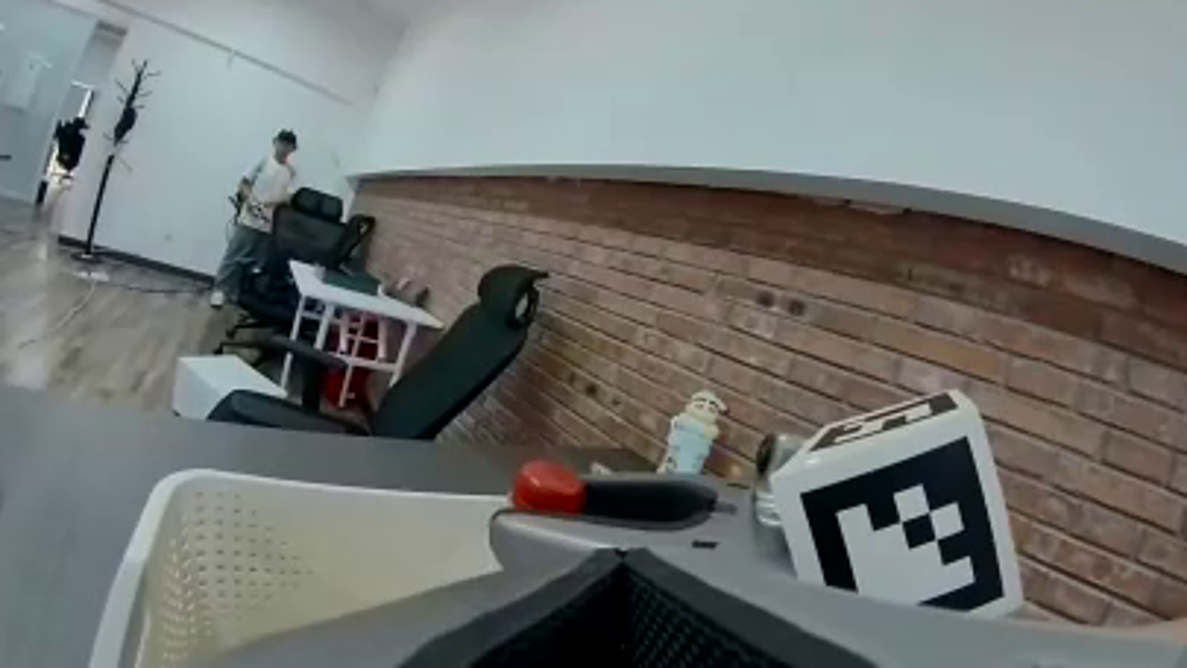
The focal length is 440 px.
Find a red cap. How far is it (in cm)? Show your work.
Pixel: (549, 487)
Opposite edges: (513, 481), (585, 493)
Apparent size = sqrt((585 - 513)^2 + (493 - 481)^2) = 73 px
Actual size ≈ 3.4 cm
Depth = focal length * actual size / apparent size = 440 * 3.4 / 73 = 20.5 cm
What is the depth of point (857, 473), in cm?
11.2
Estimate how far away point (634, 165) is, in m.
1.081
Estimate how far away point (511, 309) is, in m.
1.122
